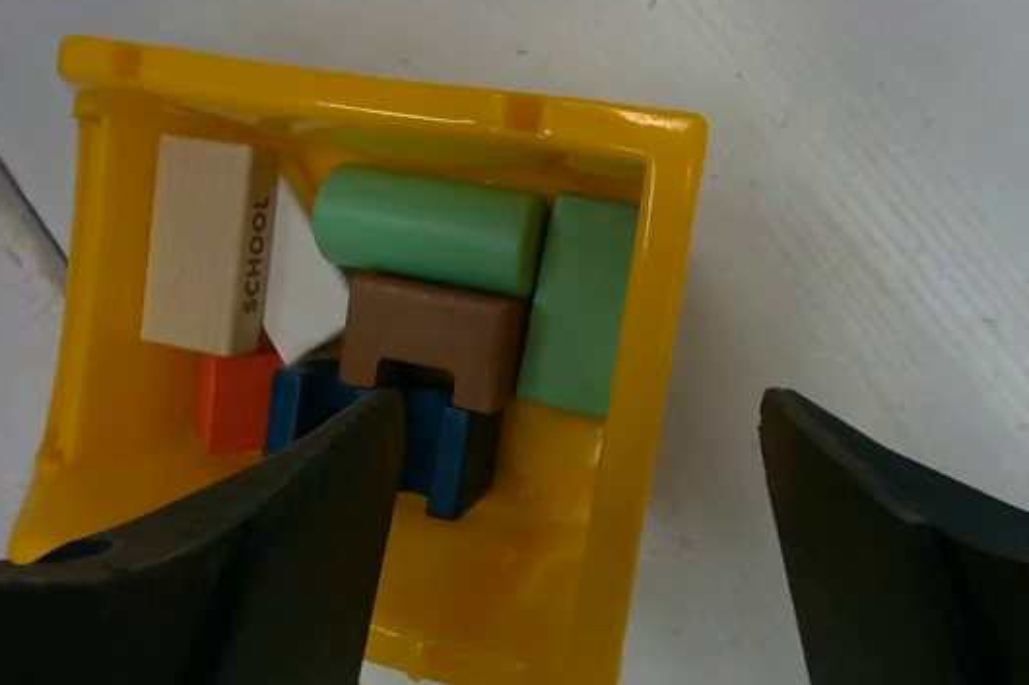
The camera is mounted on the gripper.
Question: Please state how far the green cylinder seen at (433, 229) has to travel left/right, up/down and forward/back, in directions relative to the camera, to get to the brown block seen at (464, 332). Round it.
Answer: 0in to the right, 1in down, 0in forward

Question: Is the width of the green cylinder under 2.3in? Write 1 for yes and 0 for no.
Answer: 1

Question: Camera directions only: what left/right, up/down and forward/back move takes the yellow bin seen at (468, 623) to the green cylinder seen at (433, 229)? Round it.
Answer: 0in to the left, 3in up, 1in forward

